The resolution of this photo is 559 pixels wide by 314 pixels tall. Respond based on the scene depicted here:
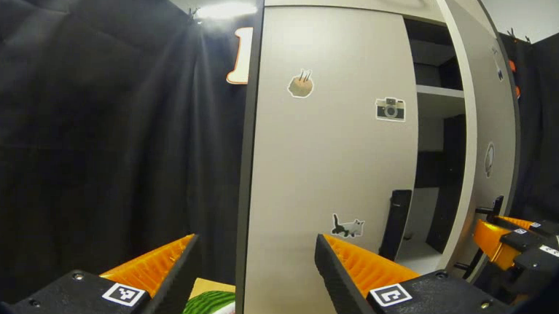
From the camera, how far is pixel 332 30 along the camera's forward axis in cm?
31.0

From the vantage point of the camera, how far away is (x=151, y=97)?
0.693 meters

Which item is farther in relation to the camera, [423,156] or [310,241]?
[423,156]

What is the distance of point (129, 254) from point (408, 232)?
88.4 centimetres

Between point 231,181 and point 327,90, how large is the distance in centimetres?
72.0

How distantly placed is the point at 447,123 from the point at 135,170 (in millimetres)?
953

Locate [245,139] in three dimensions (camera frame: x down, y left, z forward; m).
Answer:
(-0.028, 0.049, 0.330)

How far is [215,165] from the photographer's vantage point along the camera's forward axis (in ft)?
3.105

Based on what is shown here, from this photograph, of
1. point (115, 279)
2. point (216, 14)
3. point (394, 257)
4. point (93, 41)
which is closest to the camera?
point (115, 279)

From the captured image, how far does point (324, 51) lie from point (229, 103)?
66.9 centimetres

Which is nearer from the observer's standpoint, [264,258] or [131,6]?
[264,258]

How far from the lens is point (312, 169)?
32.2cm

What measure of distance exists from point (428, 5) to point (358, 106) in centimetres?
30.3

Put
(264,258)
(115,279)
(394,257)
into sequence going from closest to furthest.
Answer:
(115,279), (394,257), (264,258)

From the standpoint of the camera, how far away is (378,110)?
0.307m

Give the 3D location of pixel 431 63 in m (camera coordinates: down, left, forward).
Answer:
(-0.285, -0.444, 0.515)

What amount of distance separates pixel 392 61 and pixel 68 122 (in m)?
0.682

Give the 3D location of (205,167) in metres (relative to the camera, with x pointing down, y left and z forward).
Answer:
(0.053, 0.313, 0.952)

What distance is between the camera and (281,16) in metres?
0.318

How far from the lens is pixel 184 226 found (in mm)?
950

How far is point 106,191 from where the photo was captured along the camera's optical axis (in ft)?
1.701

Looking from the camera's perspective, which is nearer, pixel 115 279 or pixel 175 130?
pixel 115 279

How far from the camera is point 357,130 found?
0.312 m
